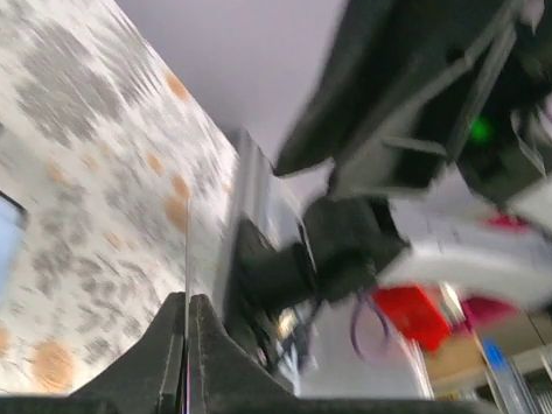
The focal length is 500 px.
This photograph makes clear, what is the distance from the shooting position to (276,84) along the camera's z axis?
0.70 metres

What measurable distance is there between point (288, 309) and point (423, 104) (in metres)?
0.29

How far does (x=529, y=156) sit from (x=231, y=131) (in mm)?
463

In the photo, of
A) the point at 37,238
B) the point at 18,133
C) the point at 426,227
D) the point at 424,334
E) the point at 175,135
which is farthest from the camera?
the point at 424,334

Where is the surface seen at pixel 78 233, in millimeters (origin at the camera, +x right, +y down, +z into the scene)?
(-135, 18, 328)

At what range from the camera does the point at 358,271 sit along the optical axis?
42.6 cm

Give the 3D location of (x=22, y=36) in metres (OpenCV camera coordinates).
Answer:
(-0.204, -0.139, 0.387)

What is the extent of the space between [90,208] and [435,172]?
234mm

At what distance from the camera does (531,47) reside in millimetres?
304

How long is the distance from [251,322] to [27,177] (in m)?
0.24

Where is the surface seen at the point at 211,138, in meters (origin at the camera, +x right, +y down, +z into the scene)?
(-0.082, -0.086, 0.630)

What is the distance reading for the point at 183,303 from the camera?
13.1 centimetres

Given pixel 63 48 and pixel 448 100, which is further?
pixel 63 48

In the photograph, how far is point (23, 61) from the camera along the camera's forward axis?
37.2 cm

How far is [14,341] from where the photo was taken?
242mm

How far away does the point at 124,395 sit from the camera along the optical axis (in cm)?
7.2

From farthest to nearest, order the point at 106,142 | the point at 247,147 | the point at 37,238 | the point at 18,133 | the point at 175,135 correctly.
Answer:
the point at 247,147 → the point at 175,135 → the point at 106,142 → the point at 18,133 → the point at 37,238

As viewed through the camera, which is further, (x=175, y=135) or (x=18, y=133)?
(x=175, y=135)

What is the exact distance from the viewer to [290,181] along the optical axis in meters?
0.79

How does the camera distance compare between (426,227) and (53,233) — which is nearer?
(53,233)

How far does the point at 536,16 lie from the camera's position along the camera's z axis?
29.8 cm

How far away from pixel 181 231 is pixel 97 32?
232 millimetres

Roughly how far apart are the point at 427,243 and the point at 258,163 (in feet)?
1.07
